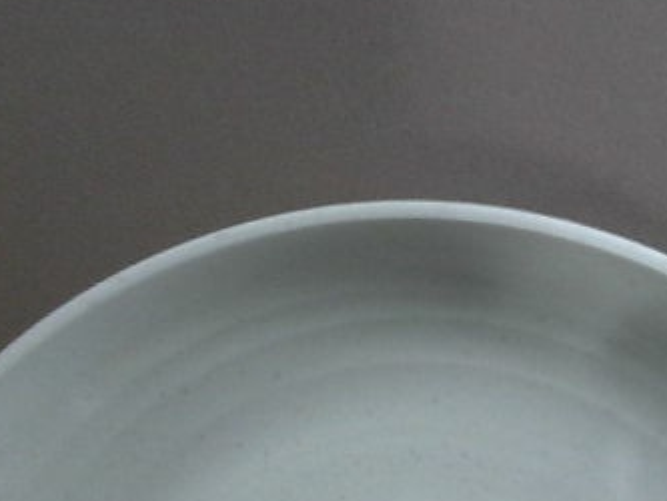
Where along the depth axis is the plate at <417, 375>, counting from the camera? No need to be exact. Answer in a sentence.
Answer:
The plate at <417, 375> lies at roughly 170 mm from the camera.
Can you tell how far the spot at pixel <63, 369> is from the camera? No need to be exact. Answer in a sentence.
Answer:
The distance between the lens and the spot at pixel <63, 369> is 163 mm.
So how far away from us is the spot at pixel <421, 455> in this picture? No need to be exact. Answer in a sentence.
Answer:
Judging by eye, the spot at pixel <421, 455> is 171 mm from the camera.
Give the depth of the spot at pixel <203, 365> relative to the camera. No need to be exact. Answer in a sentence.
Answer:
The distance between the lens and the spot at pixel <203, 365> is 170 mm.
